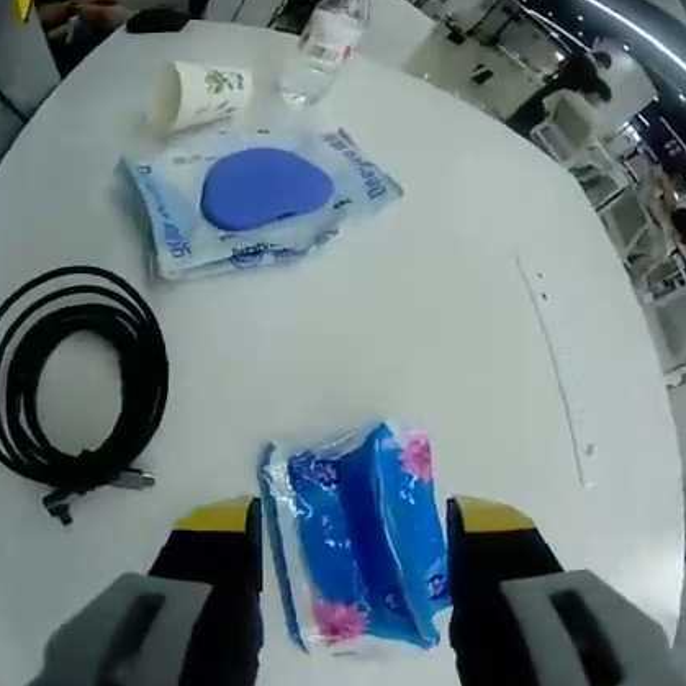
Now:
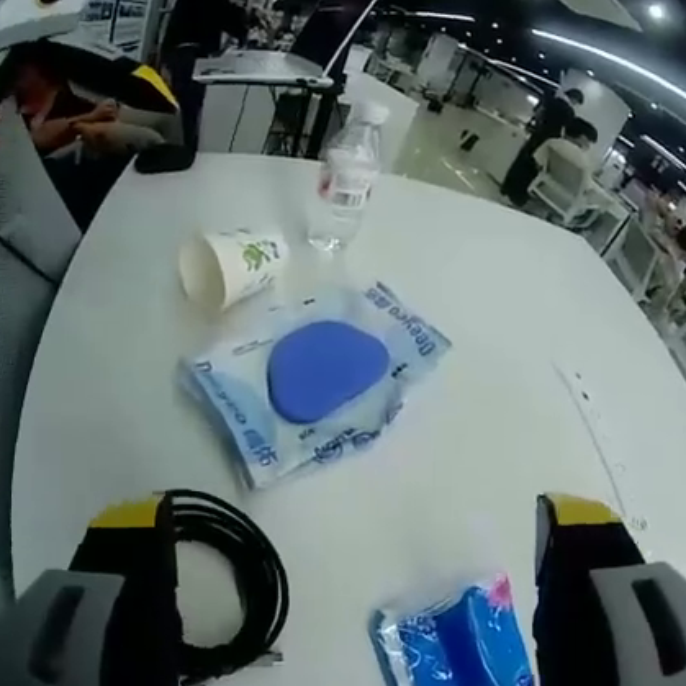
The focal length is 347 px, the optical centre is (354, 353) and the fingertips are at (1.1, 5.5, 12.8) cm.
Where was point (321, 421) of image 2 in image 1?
[247, 232]
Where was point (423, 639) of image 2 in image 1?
[319, 490]
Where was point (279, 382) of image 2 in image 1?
[212, 191]
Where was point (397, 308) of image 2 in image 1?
[352, 152]
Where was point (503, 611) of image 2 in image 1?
[419, 482]
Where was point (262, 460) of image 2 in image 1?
[175, 252]
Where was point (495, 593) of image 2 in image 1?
[412, 458]
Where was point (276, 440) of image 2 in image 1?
[195, 238]
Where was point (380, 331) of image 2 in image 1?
[330, 167]
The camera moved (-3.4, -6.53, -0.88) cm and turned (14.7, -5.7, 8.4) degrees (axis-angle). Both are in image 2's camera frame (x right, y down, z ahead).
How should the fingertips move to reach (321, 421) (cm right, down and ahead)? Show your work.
Same point in image 1: (247, 232)
Lens distortion: too large to triangulate
Depth ~ 24.8 cm
Right of the camera = (x - centre x) * depth / focal length = (321 - 354) * 24.8 / 347 = -2.4 cm
Down from the camera = (y - centre y) * depth / focal length = (421 - 353) * 24.8 / 347 = 4.9 cm
Offset = (right, down, depth) - fingertips = (-2.4, 4.9, 24.8) - (1.1, 5.5, 12.8) = (-3.5, -0.6, 12.0) cm
Between the fingers? no
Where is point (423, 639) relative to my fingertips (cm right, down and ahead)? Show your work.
Same point in image 1: (319, 490)
Lens distortion: too large to triangulate
Depth ~ 16.4 cm
Right of the camera ~ 4.5 cm
Down from the camera ~ 18.5 cm
Offset = (right, down, depth) - fingertips = (4.5, 18.5, 16.4) - (1.1, 5.5, 12.8) = (3.4, 13.0, 3.6) cm
Between the fingers? no
